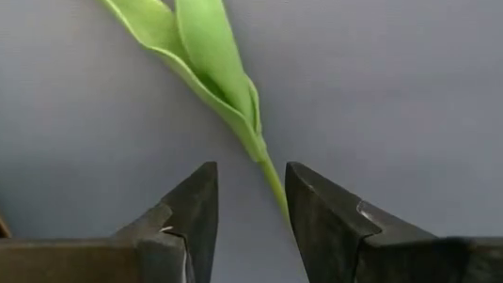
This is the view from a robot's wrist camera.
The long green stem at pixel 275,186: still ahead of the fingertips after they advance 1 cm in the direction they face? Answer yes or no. Yes.
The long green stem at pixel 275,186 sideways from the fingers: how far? Right: 0.013 m.
